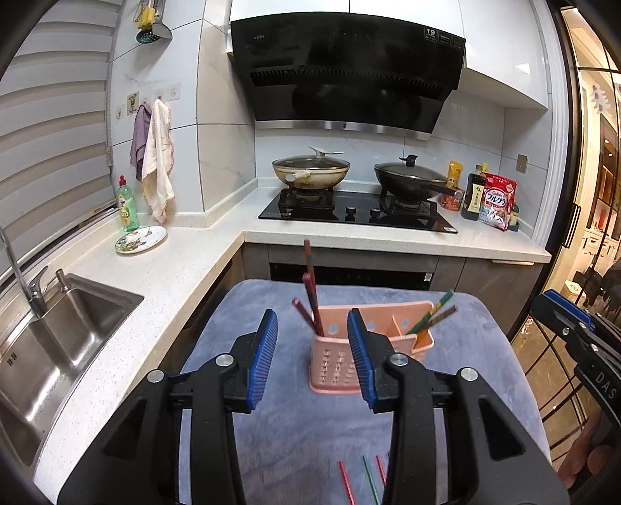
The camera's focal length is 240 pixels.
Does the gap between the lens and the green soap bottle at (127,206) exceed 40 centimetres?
Yes.
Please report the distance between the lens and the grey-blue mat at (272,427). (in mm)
282 millimetres.
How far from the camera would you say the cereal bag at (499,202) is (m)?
0.858 metres.
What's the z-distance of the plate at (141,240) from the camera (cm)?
65.7 centimetres.
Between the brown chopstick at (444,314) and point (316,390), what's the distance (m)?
0.236 metres.
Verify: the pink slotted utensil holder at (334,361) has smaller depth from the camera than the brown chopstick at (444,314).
No.
